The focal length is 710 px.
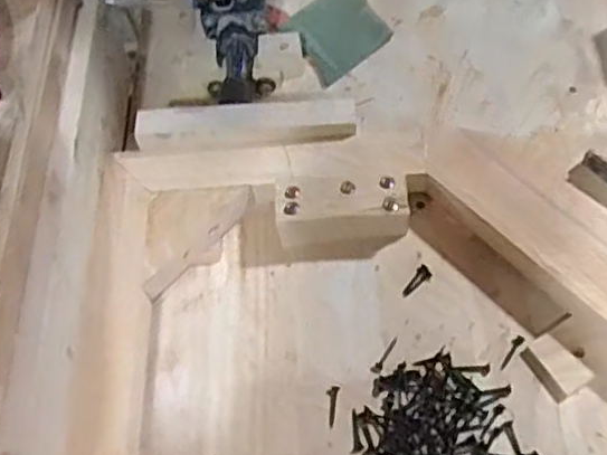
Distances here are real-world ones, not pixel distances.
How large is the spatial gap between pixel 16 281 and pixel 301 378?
215 millimetres

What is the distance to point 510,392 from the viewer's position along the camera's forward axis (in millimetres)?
524

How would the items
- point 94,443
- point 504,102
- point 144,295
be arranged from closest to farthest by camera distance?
point 94,443 → point 144,295 → point 504,102

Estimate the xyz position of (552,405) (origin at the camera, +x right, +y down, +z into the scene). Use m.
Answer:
(0.181, 0.128, 0.519)

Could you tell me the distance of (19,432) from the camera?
0.455 metres

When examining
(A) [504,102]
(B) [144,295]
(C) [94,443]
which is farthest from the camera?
(A) [504,102]

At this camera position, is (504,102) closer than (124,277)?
No

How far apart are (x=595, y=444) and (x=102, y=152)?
44.3 cm

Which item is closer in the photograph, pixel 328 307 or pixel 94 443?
pixel 94 443

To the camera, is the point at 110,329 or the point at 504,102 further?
the point at 504,102

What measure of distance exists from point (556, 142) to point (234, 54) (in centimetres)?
30.6

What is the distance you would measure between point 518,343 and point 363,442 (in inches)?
5.44

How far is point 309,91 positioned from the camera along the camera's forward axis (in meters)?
0.685

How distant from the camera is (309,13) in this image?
710 millimetres

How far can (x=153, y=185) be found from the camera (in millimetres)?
587

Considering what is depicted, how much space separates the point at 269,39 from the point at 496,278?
30.3 cm

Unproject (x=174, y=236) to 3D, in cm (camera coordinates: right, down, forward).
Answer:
(-10.2, 0.6, 56.7)

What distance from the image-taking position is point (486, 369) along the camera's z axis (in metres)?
0.533

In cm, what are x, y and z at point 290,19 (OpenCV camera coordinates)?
(-1.3, -21.2, 70.7)

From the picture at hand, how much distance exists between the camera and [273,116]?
593 mm

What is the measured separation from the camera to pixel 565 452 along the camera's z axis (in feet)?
1.656

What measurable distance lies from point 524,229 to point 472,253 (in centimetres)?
4.8

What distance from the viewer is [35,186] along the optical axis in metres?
0.512
